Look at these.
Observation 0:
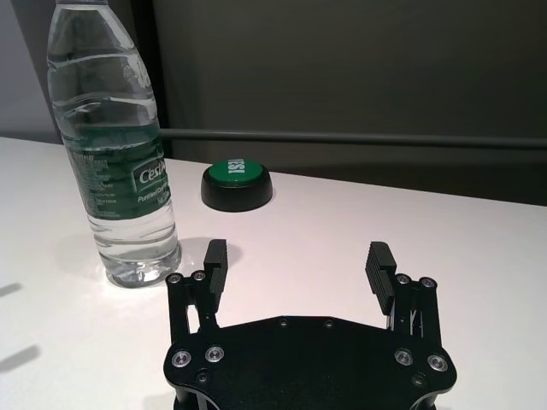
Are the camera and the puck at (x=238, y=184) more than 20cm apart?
yes

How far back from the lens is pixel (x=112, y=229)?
approximately 24.3cm

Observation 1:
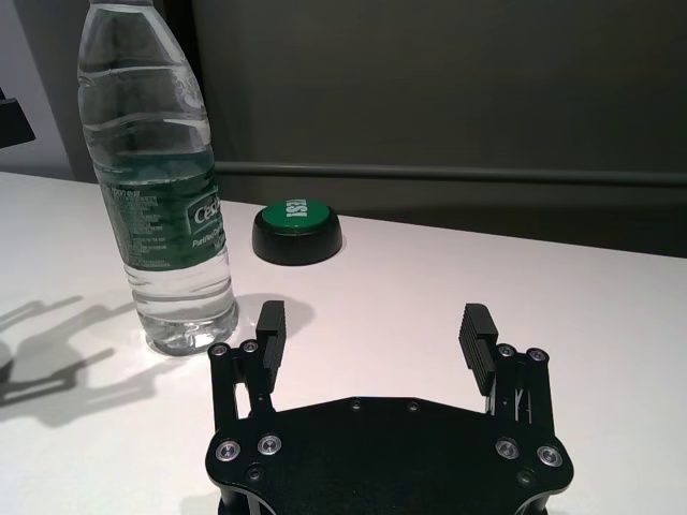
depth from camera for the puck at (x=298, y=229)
approximately 36.9cm

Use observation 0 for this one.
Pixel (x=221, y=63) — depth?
approximately 84.8cm

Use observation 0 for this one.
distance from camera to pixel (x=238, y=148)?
approximately 97.4cm

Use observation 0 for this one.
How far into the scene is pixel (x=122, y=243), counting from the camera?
approximately 25.0cm

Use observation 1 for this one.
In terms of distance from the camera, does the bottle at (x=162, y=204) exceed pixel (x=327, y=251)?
no

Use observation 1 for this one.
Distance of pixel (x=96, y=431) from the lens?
approximately 23.2cm

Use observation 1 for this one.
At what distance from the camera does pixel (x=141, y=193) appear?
approximately 21.6cm

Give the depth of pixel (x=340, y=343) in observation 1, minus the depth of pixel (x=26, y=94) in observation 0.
-26.8cm

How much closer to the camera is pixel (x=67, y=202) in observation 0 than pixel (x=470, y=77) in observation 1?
40.9cm

